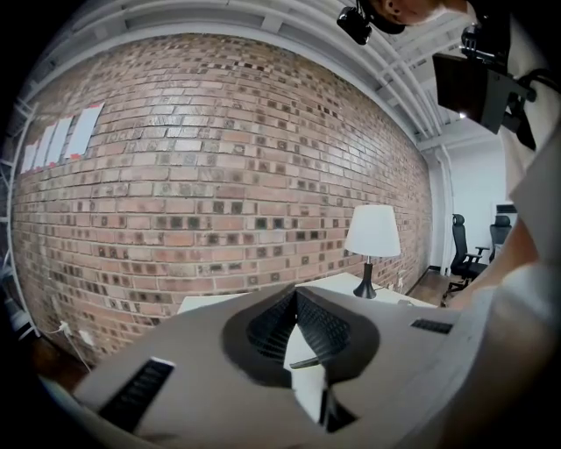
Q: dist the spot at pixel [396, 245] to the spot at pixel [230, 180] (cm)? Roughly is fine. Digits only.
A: 65
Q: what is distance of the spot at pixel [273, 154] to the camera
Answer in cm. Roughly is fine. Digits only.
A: 54
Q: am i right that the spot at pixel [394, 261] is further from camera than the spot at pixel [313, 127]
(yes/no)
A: Yes.
